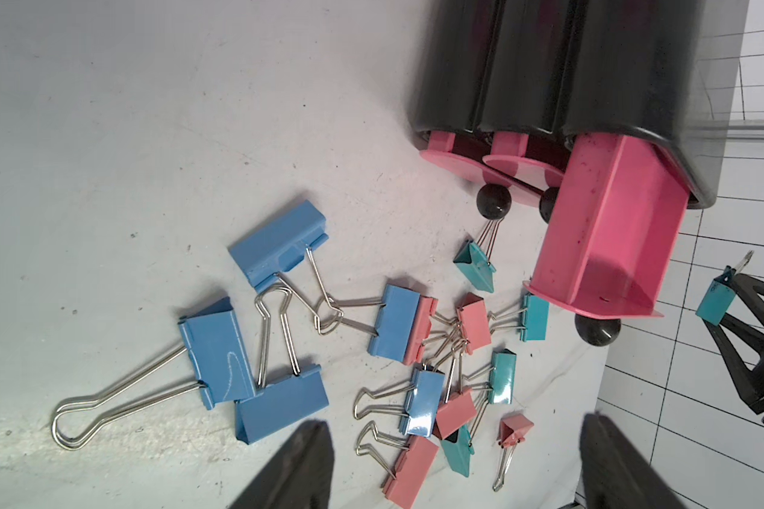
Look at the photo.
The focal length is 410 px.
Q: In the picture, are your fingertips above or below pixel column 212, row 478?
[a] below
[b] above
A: [b] above
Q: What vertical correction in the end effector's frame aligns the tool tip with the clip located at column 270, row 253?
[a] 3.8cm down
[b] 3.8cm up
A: [a] 3.8cm down
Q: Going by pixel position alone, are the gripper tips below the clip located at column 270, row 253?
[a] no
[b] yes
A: [b] yes
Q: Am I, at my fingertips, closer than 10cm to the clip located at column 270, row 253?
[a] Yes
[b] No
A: [b] No
